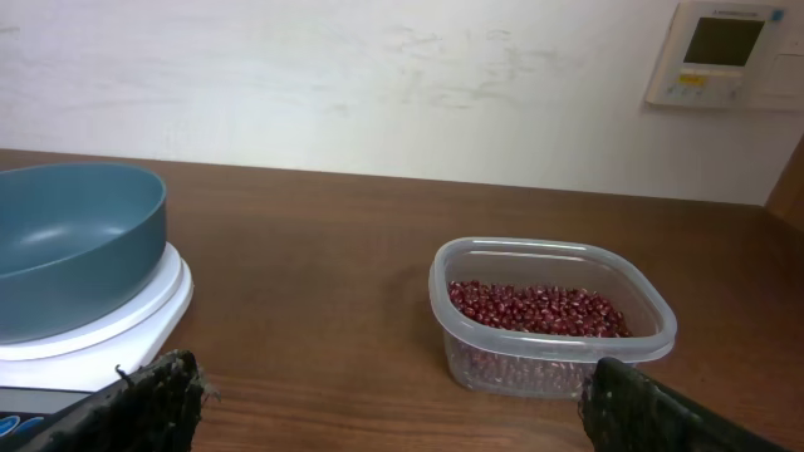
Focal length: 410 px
gripper advance to level with the white scale near (x=65, y=362) - 0.131 m
the bowl near (x=82, y=209) side relative to gripper (left/right) - left
the bowl near (x=82, y=209) approach depth from the fingertips - 0.250 m
required lateral move for the white scale near (x=65, y=362) - left
